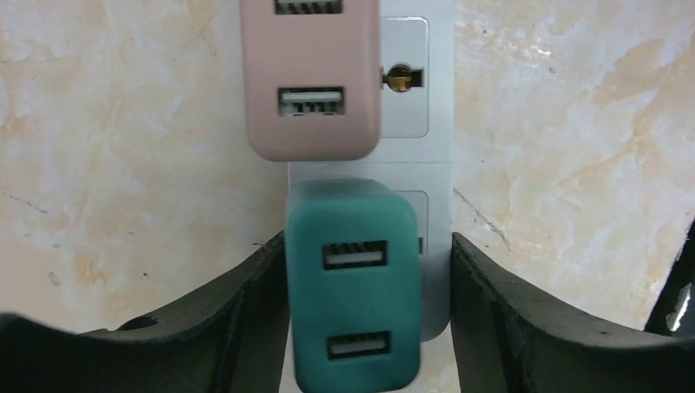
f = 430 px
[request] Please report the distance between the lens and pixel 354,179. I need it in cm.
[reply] 10.9
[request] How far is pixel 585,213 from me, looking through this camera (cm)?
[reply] 15.1
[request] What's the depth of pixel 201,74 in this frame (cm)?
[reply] 15.5
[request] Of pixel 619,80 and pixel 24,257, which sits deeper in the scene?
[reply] pixel 24,257
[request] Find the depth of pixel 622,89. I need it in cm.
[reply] 14.4
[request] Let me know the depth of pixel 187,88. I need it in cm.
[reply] 15.6
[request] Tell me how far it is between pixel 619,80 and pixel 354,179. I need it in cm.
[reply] 10.6
